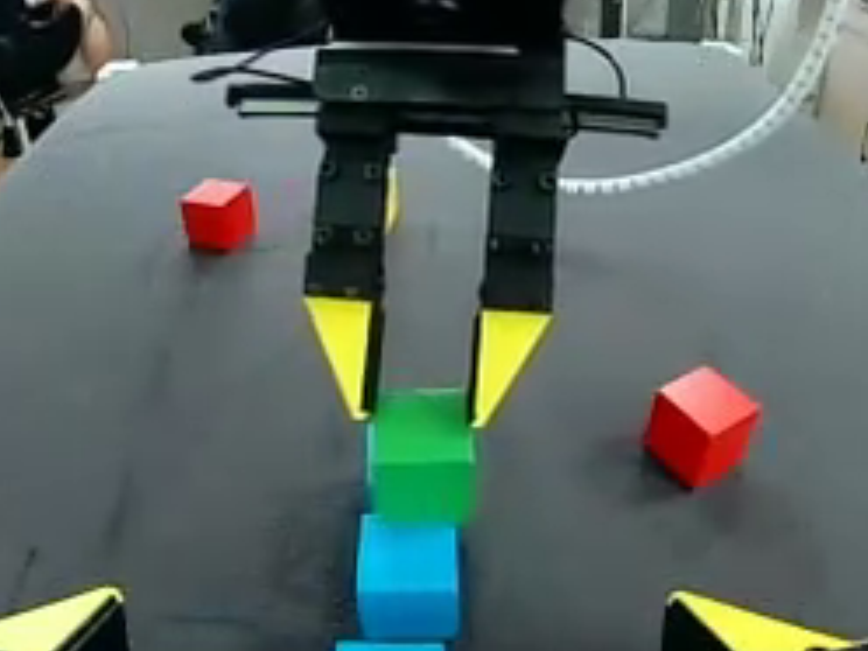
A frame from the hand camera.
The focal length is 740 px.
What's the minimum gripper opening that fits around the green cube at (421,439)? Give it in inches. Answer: Roughly 1.2 in.
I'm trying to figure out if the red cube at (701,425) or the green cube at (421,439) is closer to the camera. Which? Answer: That's the green cube.
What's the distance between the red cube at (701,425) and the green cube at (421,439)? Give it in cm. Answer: Just about 10.9 cm.
